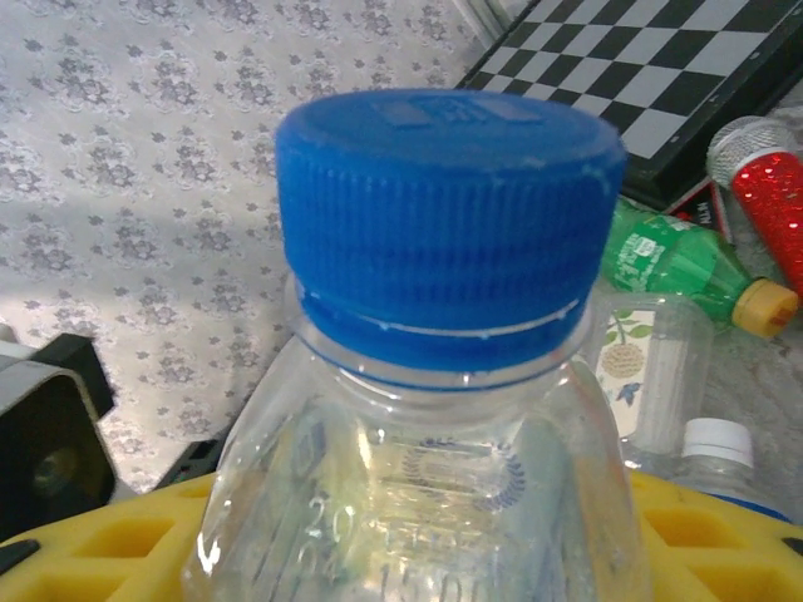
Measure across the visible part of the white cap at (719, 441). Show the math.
Physical span ≈ 1.9 cm
Edge pixels: (717, 456), (723, 420)
Span in the image = sqrt((723 - 717)^2 + (456 - 420)^2) = 36 px
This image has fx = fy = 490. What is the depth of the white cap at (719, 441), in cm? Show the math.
Distance = focal length * physical span / span in the image = 490 * 1.9 / 36 = 25.9 cm
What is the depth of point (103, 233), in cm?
54.3
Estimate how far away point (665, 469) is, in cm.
25.7
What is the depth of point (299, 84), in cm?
60.0
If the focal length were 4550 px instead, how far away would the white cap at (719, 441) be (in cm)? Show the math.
Distance = focal length * physical span / span in the image = 4550 * 1.9 / 36 = 240.1 cm
